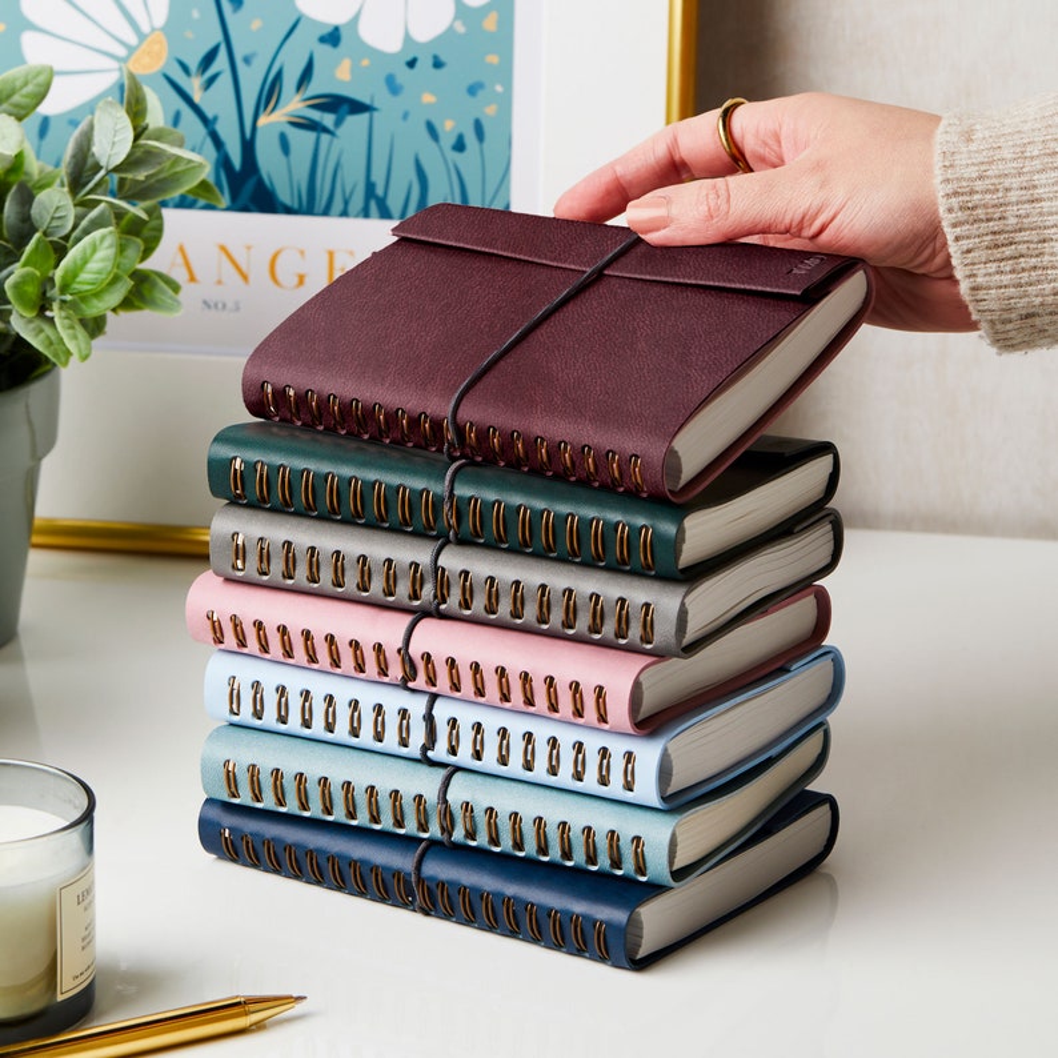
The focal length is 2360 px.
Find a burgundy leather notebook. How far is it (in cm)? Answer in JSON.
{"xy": [562, 348], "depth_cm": 65.8}
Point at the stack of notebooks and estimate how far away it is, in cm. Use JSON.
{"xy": [533, 584], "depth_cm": 64.5}
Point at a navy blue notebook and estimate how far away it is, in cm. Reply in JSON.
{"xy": [529, 886], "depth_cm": 65.3}
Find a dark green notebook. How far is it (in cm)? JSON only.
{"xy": [523, 497], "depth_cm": 64.1}
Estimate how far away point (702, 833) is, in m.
0.649
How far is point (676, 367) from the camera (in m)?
0.637
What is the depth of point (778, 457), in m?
0.675
